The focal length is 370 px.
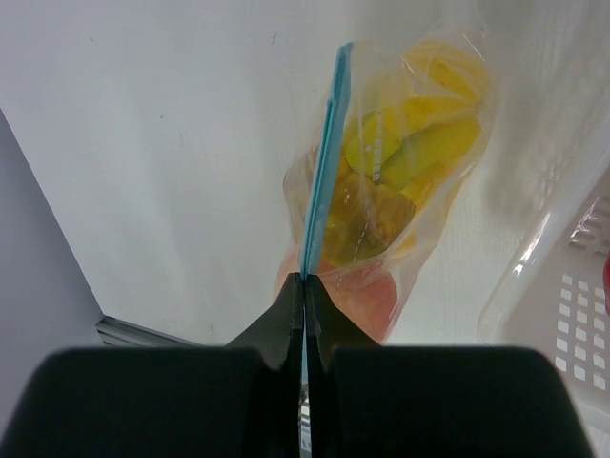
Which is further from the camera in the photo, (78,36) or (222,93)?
(78,36)

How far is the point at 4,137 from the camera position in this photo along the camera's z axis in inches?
21.95

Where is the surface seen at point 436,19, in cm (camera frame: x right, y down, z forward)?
(8.3, -13.8, 24.0)

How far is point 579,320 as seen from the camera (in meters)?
0.24

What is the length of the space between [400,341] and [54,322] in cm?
61.4

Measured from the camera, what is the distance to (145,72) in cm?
37.1

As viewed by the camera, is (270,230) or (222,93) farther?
(270,230)

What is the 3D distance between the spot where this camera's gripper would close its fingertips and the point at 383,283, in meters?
0.07

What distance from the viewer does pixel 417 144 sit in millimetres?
236

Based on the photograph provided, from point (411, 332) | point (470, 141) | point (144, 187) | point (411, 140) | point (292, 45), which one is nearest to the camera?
point (411, 140)

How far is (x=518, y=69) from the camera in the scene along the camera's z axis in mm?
233

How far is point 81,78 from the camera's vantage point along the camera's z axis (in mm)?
417

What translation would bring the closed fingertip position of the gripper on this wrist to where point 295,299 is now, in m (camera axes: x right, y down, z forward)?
(-0.002, 0.000, -0.037)

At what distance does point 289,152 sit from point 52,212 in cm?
50.8

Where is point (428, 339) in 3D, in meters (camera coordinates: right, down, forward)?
(0.118, 0.105, 0.368)

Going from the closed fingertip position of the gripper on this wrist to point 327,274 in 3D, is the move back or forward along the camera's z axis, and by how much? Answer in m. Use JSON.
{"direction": "forward", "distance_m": 0.035}

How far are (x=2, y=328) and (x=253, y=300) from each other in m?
0.44

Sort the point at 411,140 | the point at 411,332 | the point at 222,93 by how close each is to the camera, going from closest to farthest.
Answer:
the point at 411,140
the point at 222,93
the point at 411,332

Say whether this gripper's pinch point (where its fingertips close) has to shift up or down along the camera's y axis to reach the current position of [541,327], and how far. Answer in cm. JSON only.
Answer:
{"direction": "down", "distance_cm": 3.9}

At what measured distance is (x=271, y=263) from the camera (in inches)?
16.47

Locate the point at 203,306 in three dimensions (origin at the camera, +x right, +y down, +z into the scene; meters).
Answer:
(-0.148, 0.103, 0.522)

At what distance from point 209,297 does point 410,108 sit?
1.210 ft

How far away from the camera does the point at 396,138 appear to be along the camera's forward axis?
231mm

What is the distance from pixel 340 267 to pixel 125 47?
335 mm

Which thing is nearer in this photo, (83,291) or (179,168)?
(179,168)

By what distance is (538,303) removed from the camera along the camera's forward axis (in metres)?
0.24

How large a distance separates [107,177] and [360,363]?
530 millimetres
